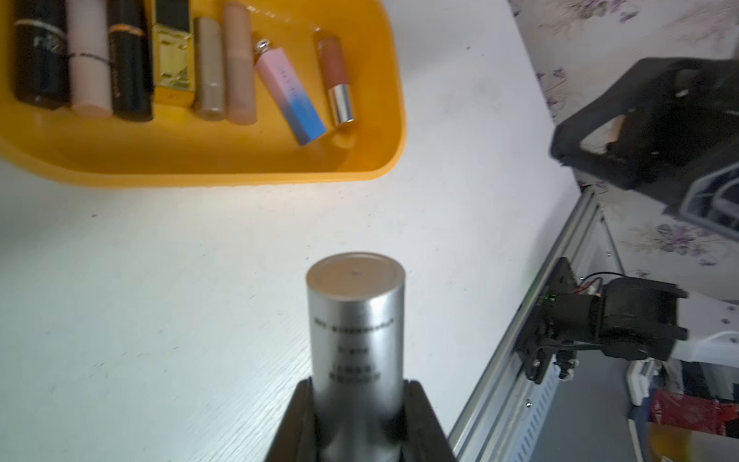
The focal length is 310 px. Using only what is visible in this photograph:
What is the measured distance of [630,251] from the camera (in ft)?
2.20

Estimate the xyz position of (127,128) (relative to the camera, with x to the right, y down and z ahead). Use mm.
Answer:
(-155, -62, 203)

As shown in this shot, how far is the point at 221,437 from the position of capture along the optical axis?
22.2 cm

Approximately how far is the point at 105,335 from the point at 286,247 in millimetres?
121

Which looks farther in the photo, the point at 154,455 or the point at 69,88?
the point at 154,455

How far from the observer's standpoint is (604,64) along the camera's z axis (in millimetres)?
536

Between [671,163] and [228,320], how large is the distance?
293 mm

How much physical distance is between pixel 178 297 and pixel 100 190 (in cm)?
7.7

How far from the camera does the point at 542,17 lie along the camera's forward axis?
559mm

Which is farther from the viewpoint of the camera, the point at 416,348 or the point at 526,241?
the point at 526,241

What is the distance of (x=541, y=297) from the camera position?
477mm

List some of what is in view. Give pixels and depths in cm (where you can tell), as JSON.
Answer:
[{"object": "box", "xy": [224, 174]}, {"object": "lipstick", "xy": [355, 330], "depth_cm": 6.2}]

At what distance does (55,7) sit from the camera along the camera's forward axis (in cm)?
17.4

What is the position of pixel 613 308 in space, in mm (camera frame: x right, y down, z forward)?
(305, 91, 390)

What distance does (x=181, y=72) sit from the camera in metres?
0.20

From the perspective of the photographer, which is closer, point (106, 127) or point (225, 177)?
point (225, 177)

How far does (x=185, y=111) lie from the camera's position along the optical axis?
223 millimetres

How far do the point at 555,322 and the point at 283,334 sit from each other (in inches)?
15.58
